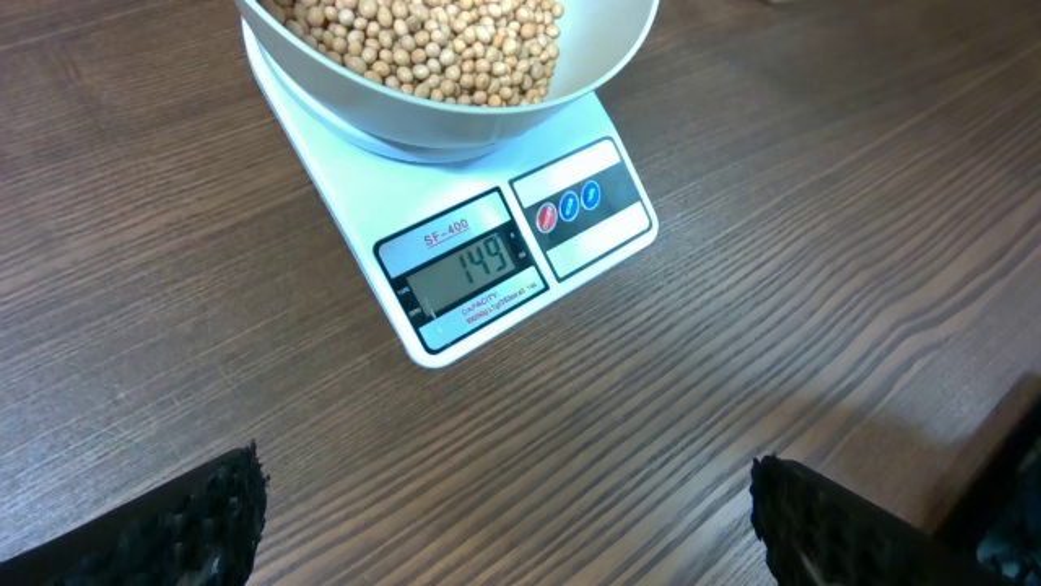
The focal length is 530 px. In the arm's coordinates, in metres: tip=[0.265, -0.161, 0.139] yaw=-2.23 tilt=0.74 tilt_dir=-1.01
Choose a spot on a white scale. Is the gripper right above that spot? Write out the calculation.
White scale: at (482, 235)
Spot straight below the gripper: (417, 442)
Error right in the image ≈ 0.023 m
Error up in the image ≈ 0.095 m
Image right, in the arm's axes = (cos(yaw), sin(yaw)) = (cos(-2.23), sin(-2.23)) = (-0.612, -0.790)
Image up, in the arm's axes = (-sin(yaw), cos(yaw)) = (0.790, -0.612)
Move = error right · image right + error up · image up = 0.023 · (-0.612, -0.790) + 0.095 · (0.790, -0.612) = (0.061, -0.076) m
Goal = tip + move = (0.265, -0.161) + (0.061, -0.076) = (0.326, -0.237) m
Length of the move = √(0.061² + (-0.076)²) = 0.097 m
Lined up (within 0.02 m)? 0.097 ≥ 0.02, so no
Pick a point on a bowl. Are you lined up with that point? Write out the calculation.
Bowl: at (605, 25)
Spot straight below the gripper: (417, 442)
Error right in the image ≈ 0.061 m
Error up in the image ≈ 0.175 m
Image right, in the arm's axes = (cos(yaw), sin(yaw)) = (cos(-2.23), sin(-2.23)) = (-0.612, -0.790)
Image up, in the arm's axes = (-sin(yaw), cos(yaw)) = (0.790, -0.612)
Move = error right · image right + error up · image up = 0.061 · (-0.612, -0.790) + 0.175 · (0.790, -0.612) = (0.101, -0.155) m
Goal = tip + move = (0.265, -0.161) + (0.101, -0.155) = (0.366, -0.316) m
Length of the move = √(0.101² + (-0.155)²) = 0.185 m
Lined up (within 0.02 m)? 0.185 ≥ 0.02, so no
